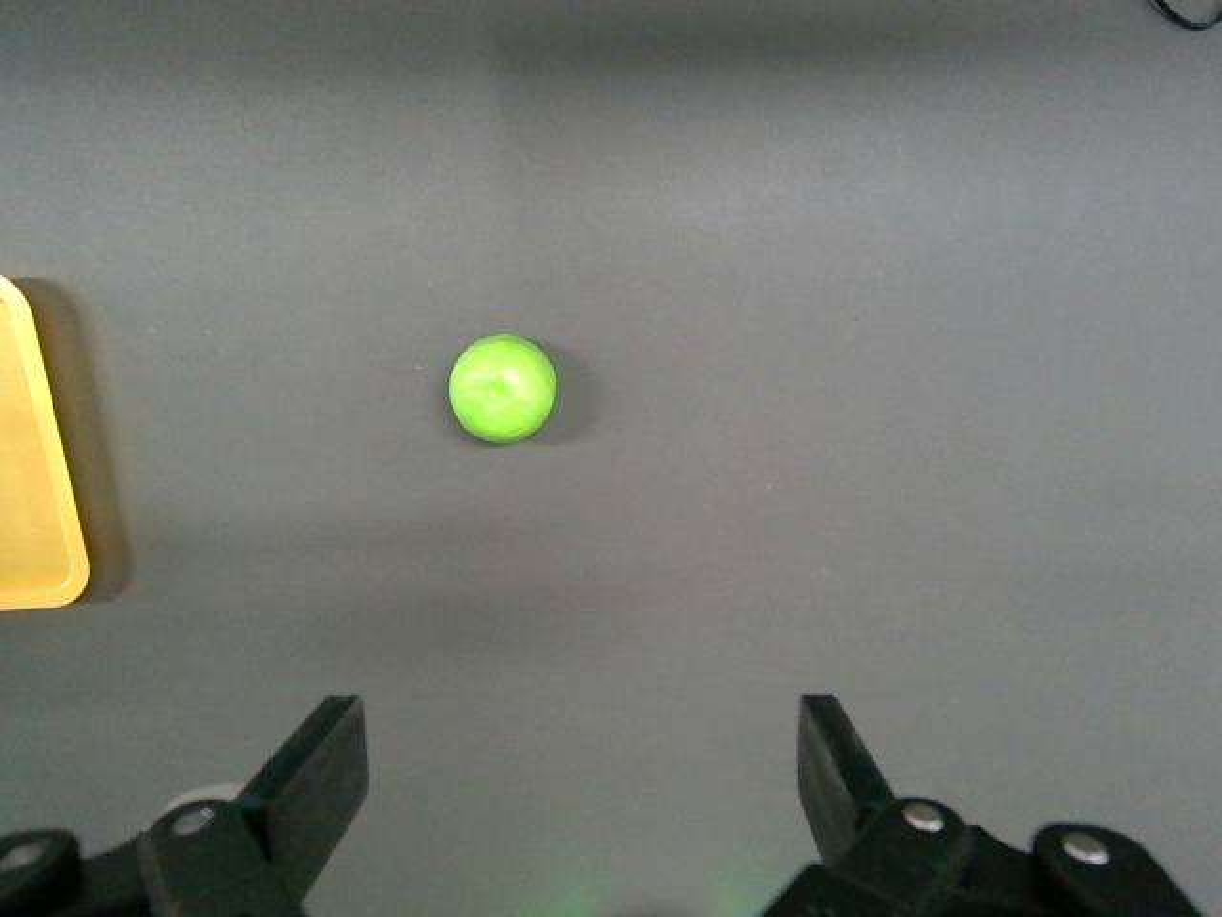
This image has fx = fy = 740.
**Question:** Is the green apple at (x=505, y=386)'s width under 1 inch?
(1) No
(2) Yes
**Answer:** 1

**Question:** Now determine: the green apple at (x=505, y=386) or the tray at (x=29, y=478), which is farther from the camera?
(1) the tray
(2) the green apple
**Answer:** 1

